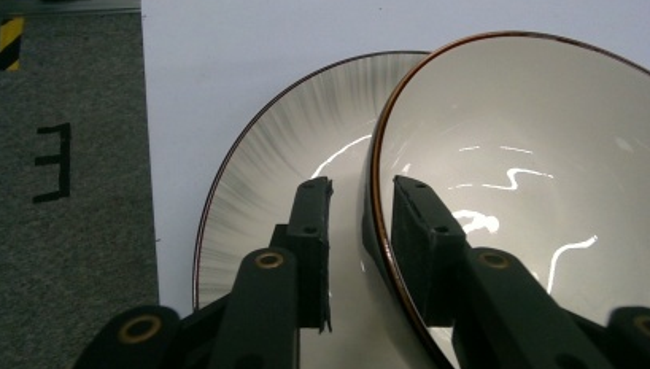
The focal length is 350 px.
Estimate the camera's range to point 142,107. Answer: roughly 0.988m
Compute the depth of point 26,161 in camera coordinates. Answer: roughly 0.886m
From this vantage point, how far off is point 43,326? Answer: roughly 0.747m
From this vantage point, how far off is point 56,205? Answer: roughly 0.853m
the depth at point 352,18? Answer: roughly 0.204m
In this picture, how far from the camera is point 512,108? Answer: roughly 0.142m
